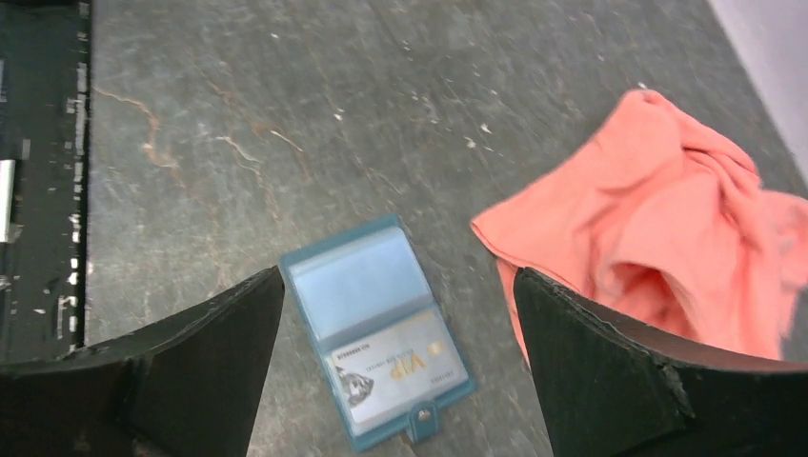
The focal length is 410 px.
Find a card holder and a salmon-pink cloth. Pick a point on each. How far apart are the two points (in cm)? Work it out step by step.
Card holder: at (396, 373), depth ~ 30.9 cm
Salmon-pink cloth: at (652, 226), depth ~ 32.7 cm
Gap in the image plane ~ 23.2 cm
Depth gap = 32.7 - 30.9 = 1.8 cm
Straight-line distance = sqrt(gap in the image plane**2 + depth gap**2) = sqrt(23.2**2 + 1.8**2) = 23.3 cm
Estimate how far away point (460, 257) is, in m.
0.358
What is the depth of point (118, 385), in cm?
6.3
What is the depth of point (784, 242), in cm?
36.4
